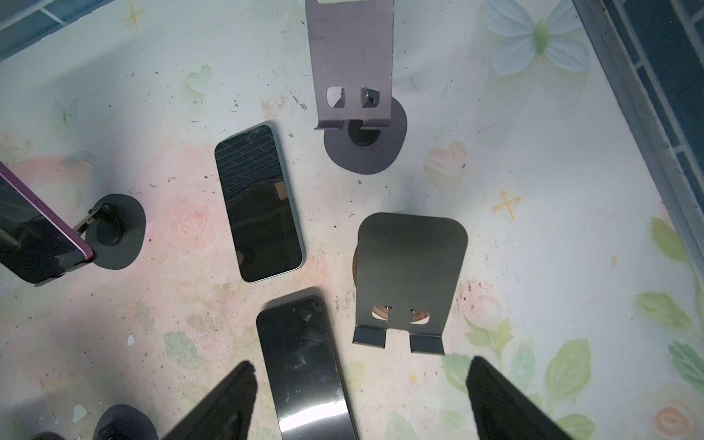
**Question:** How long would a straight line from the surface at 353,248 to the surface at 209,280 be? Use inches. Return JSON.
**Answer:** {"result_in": 6.4}

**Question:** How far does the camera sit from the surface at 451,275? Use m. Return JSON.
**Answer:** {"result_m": 0.164}

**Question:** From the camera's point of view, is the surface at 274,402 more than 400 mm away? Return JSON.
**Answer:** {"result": false}

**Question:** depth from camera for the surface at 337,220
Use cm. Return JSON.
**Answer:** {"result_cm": 25.4}

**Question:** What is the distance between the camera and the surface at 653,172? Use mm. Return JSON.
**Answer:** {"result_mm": 216}

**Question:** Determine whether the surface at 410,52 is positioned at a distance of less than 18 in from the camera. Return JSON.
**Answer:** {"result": true}

